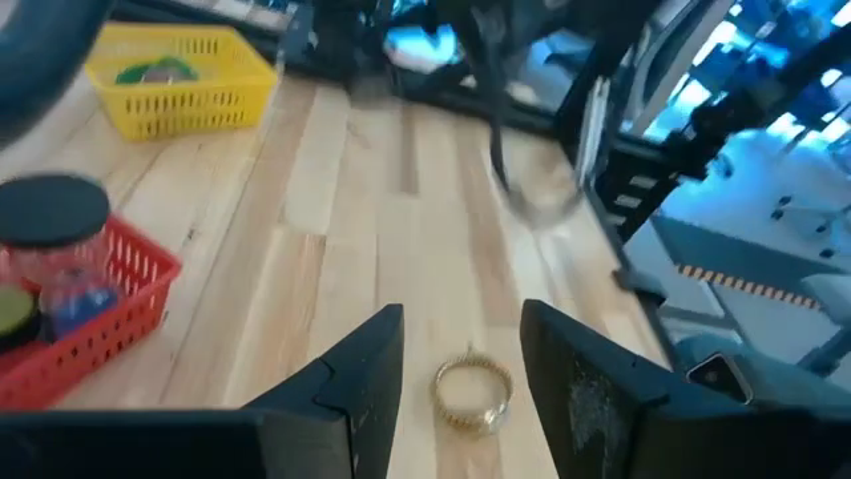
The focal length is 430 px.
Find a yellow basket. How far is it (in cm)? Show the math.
Position in the image: (154, 111)
Opposite edges: (91, 80), (271, 86)
Size in pixels = sqrt((271 - 91)^2 + (86 - 80)^2) = 180 px
Physical size: about 16.8 cm
Distance from the camera = focal length * physical size / size in pixels = 430 * 16.8 / 180 = 40.1 cm
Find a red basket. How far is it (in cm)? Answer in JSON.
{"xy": [43, 367], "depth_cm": 19.9}
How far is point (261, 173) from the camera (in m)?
0.405
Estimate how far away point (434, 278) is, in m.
0.379
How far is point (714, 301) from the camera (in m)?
2.003
